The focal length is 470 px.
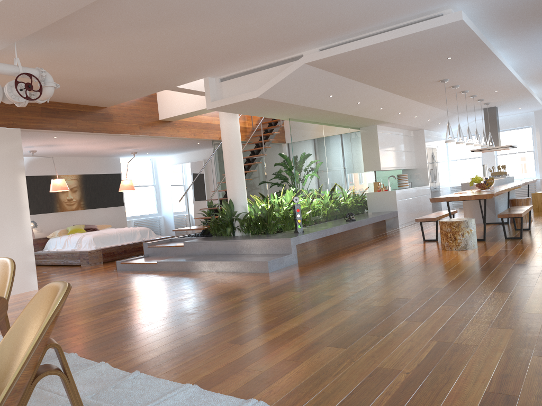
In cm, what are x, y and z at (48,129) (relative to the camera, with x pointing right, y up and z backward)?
(-326, 108, -690)

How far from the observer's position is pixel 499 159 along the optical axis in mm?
13596

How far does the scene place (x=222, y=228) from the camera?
7.95 m

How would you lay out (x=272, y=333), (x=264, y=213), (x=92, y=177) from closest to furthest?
(x=272, y=333) → (x=264, y=213) → (x=92, y=177)

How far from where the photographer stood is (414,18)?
497 centimetres

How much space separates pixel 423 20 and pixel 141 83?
3740 millimetres

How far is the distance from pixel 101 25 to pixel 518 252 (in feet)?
17.3

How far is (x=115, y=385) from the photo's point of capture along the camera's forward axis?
268 cm

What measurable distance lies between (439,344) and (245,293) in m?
2.45

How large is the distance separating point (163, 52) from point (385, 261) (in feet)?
12.1

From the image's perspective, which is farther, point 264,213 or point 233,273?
point 264,213

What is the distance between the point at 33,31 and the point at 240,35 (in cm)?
195

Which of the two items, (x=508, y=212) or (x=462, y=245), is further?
(x=508, y=212)

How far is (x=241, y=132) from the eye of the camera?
1069 cm

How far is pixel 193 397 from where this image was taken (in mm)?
2437

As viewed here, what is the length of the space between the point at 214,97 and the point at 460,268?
3.89 m

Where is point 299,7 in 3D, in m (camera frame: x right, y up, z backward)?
(0.27, 1.81, -4.35)

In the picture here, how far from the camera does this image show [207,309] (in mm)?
4372

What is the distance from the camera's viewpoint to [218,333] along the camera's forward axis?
3564 mm

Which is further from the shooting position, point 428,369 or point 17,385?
point 428,369

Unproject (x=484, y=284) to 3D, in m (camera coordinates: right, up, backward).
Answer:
(1.94, -0.74, -4.27)

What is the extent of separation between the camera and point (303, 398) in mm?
2305

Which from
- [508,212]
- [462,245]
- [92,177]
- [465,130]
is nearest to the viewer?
[462,245]
